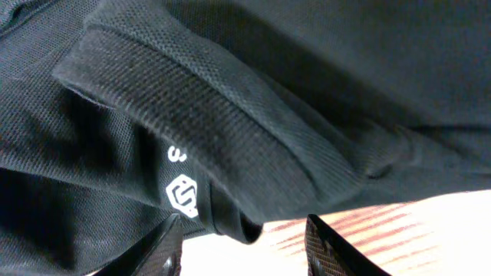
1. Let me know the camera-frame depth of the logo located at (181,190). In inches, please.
4.1 inches
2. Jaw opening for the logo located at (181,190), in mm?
12 millimeters
